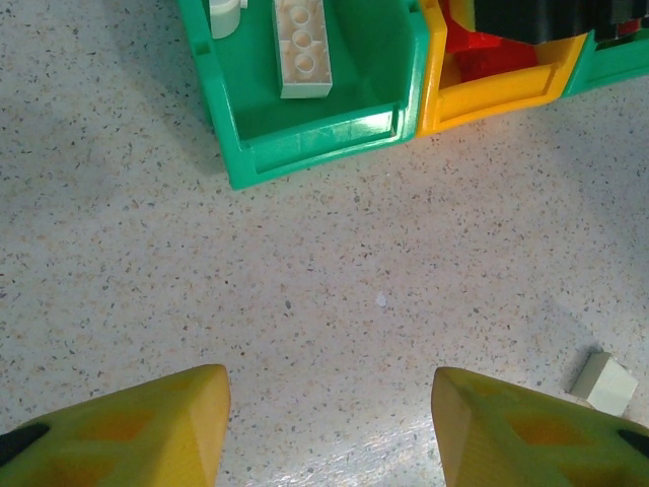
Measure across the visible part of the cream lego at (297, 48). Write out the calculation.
True size ≈ 3.2 cm
Edges: (279, 50), (328, 46)
Size in pixels = √((328 - 279)² + (50 - 46)²) = 49 px
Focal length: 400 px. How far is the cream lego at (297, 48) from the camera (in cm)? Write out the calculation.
Depth = focal length × true size / size in pixels = 400 × 3.2 / 49 = 26.1 cm
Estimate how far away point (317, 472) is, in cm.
24.9
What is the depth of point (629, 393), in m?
0.288
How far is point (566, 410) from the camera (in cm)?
6.8
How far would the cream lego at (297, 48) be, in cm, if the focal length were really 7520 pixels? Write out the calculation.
Depth = focal length × true size / size in pixels = 7520 × 3.2 / 49 = 491.1 cm
